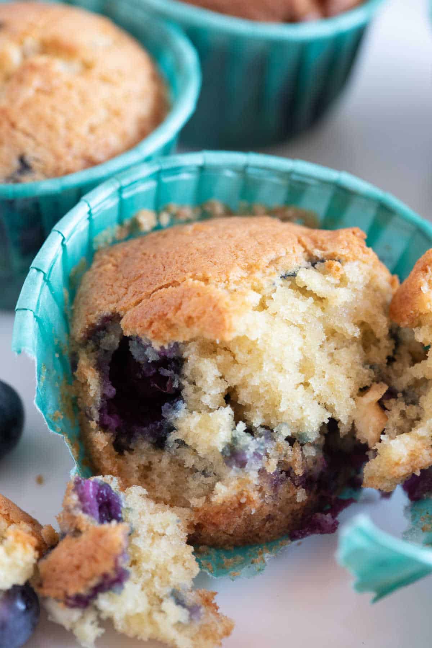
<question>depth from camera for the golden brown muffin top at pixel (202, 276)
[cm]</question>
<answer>Approximately 16.0 cm.</answer>
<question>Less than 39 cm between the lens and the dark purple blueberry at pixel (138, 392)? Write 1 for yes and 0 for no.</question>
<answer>1</answer>
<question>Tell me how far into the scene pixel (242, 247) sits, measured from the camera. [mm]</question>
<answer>167 mm.</answer>
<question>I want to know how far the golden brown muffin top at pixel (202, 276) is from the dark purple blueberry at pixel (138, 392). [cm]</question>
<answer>I'd say 2.1 cm.</answer>
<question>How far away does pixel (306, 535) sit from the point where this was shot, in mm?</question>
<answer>165 mm, roughly.</answer>
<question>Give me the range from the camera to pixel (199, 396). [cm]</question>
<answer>Around 15.8 cm.</answer>
